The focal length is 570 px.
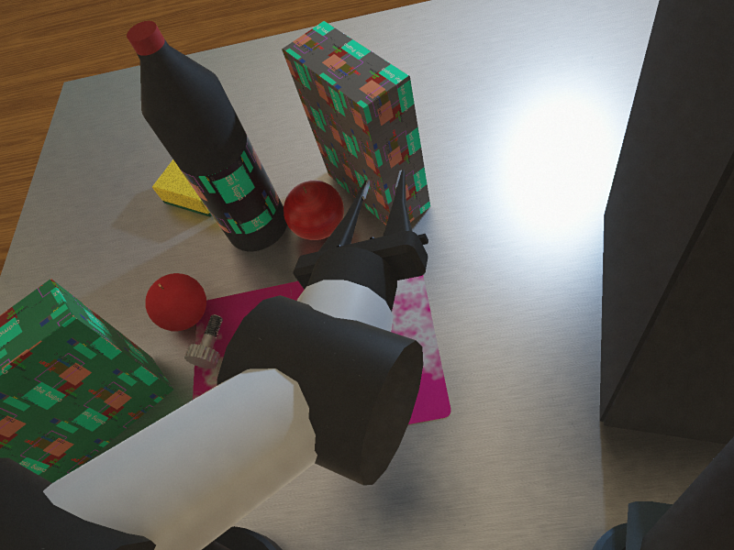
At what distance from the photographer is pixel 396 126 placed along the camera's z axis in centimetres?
60.9

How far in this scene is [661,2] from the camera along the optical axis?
445 millimetres

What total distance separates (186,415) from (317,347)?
0.300 feet

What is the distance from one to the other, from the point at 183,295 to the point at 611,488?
506mm

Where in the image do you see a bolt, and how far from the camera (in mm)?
(204, 350), 662 mm

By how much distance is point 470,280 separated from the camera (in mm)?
684

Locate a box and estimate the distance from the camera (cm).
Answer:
(360, 118), 58.4 cm

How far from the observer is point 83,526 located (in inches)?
11.25

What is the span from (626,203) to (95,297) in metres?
0.67

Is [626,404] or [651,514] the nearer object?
[651,514]

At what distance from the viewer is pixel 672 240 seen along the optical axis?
34.0 centimetres

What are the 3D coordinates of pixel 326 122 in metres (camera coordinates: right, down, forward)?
(-0.049, -0.182, 0.678)

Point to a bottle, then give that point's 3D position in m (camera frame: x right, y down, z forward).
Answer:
(206,141), at (-0.170, -0.142, 0.605)

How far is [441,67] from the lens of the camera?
892 millimetres

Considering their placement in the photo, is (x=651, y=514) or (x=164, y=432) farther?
(x=651, y=514)

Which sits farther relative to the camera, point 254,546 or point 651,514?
point 254,546

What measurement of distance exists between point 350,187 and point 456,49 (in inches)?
12.73

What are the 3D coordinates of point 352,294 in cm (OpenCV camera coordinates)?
(-1.1, 1.5, 43.0)

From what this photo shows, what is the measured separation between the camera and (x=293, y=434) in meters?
0.36

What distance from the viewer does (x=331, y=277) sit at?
1.466ft
